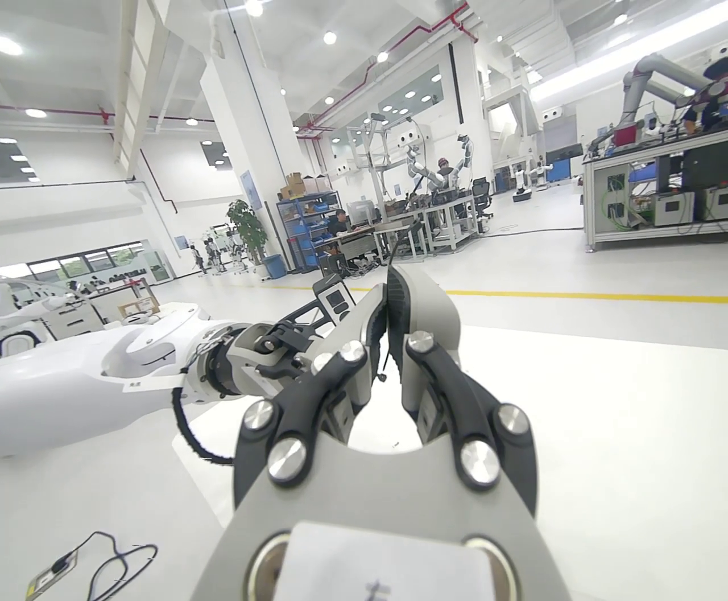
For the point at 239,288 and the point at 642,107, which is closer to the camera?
the point at 642,107

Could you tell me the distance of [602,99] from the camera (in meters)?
4.71

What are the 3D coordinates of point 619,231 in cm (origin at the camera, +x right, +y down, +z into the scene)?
(232.7, -49.0, 252.6)

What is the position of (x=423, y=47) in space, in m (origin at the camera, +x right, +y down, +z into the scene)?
(0.768, -4.788, 5.202)

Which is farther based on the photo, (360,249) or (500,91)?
(500,91)

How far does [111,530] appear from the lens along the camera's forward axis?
108.0 centimetres

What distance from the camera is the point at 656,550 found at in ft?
0.76

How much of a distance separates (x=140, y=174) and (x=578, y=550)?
8.33 metres

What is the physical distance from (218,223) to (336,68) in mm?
4378

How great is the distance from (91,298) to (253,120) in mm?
3050

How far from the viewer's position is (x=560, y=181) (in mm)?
5757

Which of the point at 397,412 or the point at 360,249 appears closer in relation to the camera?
the point at 397,412

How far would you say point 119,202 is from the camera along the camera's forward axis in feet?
18.38

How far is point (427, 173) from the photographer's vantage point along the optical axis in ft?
12.45

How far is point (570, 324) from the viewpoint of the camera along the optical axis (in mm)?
1668

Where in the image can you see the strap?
[387, 359]

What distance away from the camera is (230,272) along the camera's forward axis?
19.742ft

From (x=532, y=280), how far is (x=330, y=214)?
130.23 inches
